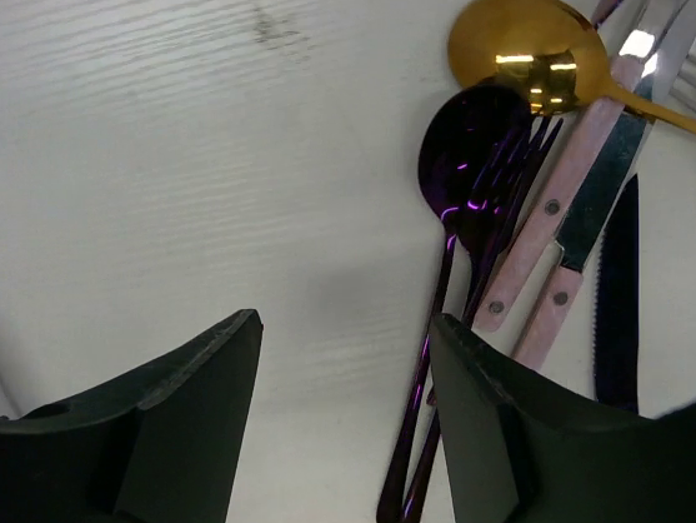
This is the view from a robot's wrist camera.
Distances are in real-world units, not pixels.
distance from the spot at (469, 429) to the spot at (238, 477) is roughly 0.17 meters
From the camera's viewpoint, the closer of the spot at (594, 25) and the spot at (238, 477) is the spot at (594, 25).
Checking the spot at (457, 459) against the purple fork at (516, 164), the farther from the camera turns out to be the purple fork at (516, 164).
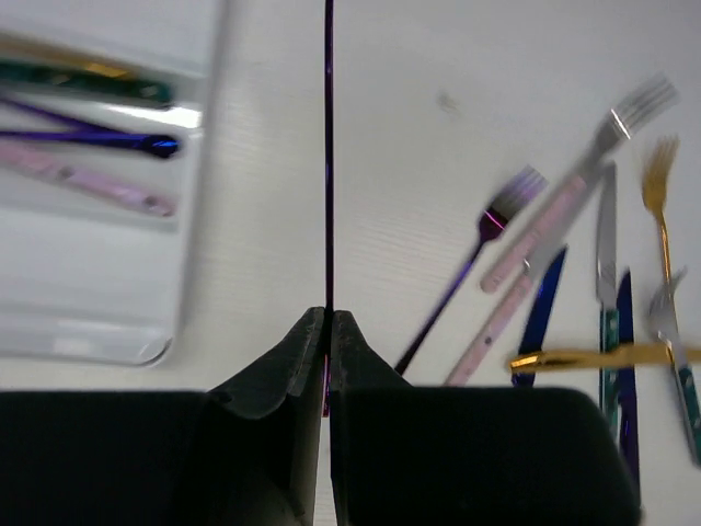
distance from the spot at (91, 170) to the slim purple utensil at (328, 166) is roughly 0.14 meters
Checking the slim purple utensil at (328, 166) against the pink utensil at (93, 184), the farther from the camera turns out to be the slim purple utensil.
